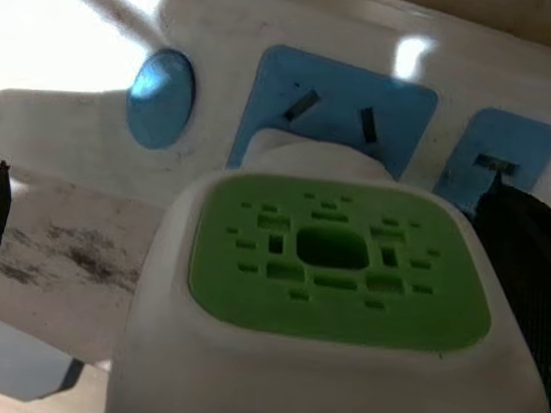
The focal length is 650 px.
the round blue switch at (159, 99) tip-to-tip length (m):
0.020
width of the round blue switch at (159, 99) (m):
0.013
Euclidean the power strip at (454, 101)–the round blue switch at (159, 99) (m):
0.058
